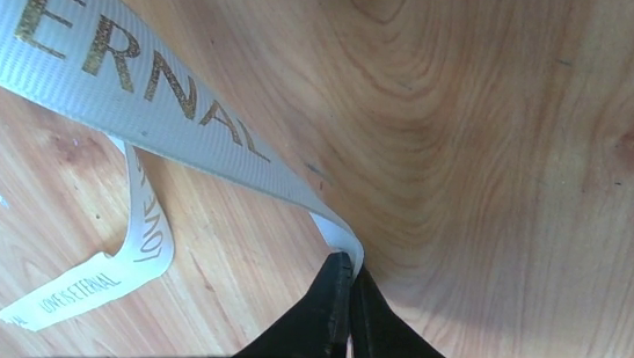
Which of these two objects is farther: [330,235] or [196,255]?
[196,255]

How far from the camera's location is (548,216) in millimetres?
105

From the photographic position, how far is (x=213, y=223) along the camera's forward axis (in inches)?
6.54

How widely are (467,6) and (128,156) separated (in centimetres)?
11.2

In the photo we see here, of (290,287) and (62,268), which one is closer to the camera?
(290,287)

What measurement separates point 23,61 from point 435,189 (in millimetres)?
82

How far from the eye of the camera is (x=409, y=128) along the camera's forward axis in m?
0.11

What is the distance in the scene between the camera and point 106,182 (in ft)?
0.59

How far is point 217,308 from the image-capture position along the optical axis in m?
0.20

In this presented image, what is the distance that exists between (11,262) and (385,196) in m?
0.24

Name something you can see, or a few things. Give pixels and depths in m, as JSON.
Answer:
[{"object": "ribbon", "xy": [145, 89], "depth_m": 0.083}]

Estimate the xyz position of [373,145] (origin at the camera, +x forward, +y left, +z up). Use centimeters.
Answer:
(11.6, -1.3, 0.8)

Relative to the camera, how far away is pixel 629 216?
3.80 inches

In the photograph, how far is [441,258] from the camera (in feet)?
0.42

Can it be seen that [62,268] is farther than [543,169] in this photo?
Yes

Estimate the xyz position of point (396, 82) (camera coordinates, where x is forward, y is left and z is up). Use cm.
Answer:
(10.3, -1.7, 2.0)

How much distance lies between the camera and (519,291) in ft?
0.40
